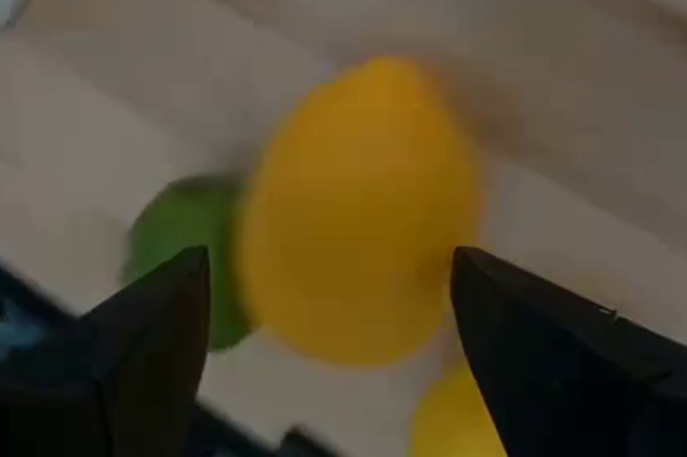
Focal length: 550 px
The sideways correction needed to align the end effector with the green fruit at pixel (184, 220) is 1.6 in left.
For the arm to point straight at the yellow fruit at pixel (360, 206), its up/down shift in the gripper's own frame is 0.3 in up.
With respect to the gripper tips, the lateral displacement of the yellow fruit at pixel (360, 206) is 0.2 in right.
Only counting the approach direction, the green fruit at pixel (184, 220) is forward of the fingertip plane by 1.8 in.
